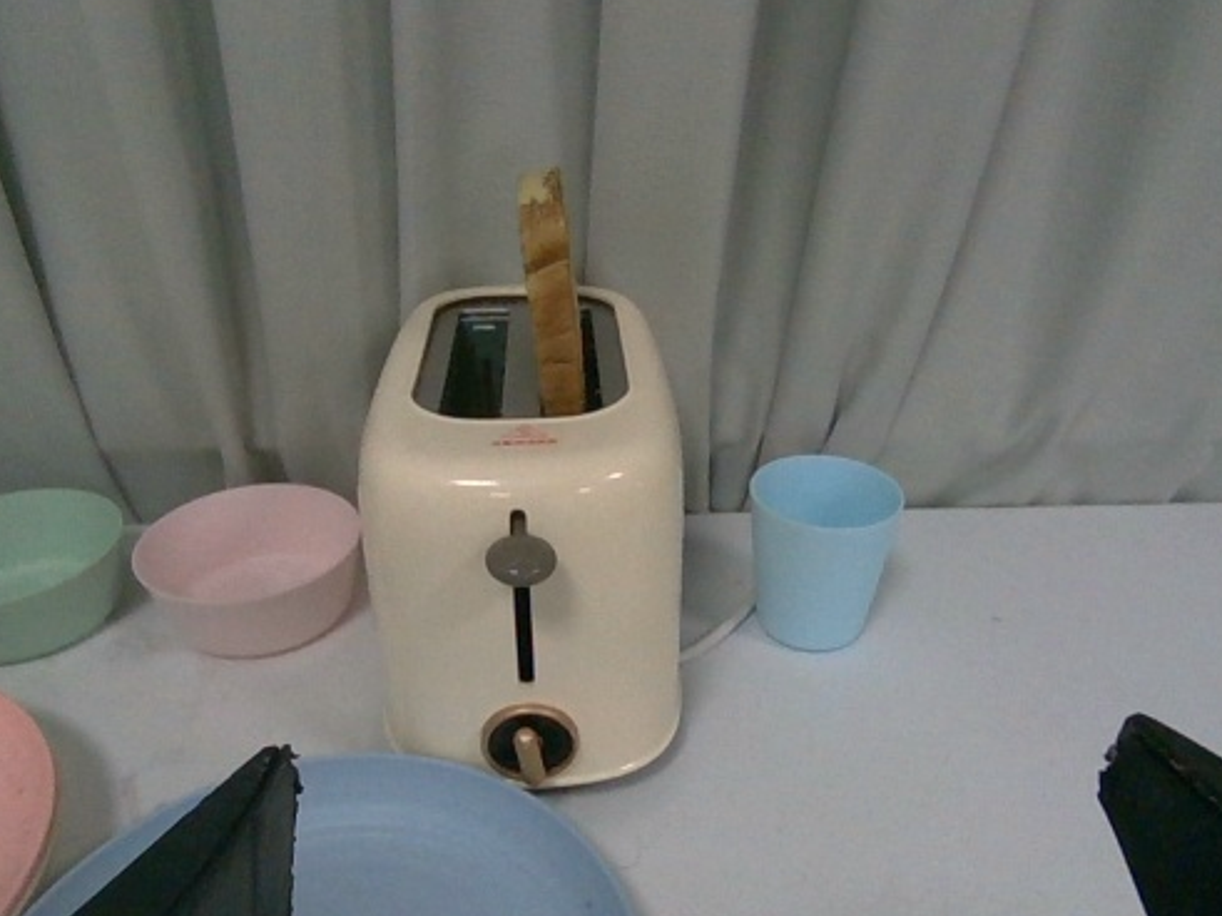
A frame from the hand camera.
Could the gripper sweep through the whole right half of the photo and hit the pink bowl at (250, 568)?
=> no
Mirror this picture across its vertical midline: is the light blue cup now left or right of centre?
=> left
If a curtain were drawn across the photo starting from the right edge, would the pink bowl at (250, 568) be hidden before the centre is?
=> no
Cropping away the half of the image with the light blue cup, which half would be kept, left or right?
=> left
